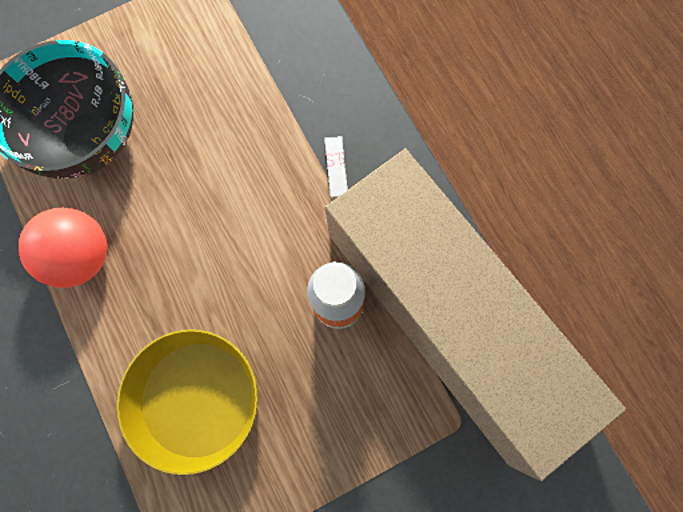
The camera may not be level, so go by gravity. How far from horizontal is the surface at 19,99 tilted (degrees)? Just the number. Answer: 70
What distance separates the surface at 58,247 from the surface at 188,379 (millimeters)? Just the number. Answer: 148
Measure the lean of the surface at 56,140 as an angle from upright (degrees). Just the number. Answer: 56
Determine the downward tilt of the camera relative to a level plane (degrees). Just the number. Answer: 77
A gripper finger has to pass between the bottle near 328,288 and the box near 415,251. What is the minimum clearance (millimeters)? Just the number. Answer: 8
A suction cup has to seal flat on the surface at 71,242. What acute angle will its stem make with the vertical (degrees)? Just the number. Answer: 36
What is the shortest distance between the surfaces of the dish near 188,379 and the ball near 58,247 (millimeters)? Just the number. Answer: 77
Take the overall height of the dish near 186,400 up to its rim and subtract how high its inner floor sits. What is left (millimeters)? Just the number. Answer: 30
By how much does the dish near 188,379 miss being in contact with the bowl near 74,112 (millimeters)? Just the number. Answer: 152
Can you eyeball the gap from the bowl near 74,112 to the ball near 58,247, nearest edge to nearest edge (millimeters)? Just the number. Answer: 26
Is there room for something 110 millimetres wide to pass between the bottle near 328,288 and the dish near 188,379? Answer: No.
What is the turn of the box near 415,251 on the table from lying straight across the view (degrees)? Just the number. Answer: 53
